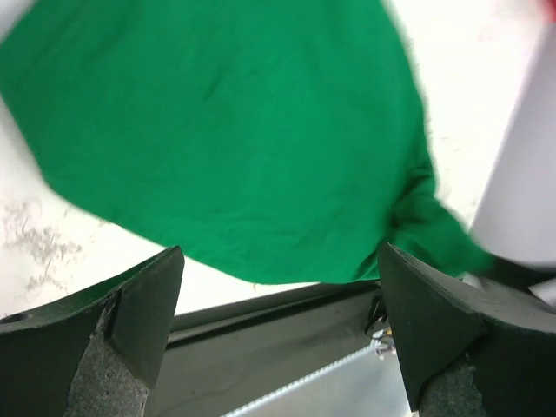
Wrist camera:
which nearer the point at (22, 294) or the point at (453, 254) = the point at (22, 294)
viewer distance to the point at (169, 20) = 22.3 cm
real distance the point at (22, 294) to the point at (270, 270) = 21.5 cm
which farther the point at (427, 22) or the point at (321, 332) = the point at (321, 332)
closer: the point at (270, 270) or the point at (247, 202) = the point at (247, 202)
distance from the point at (427, 22) to the point at (453, 254) = 28.2 cm
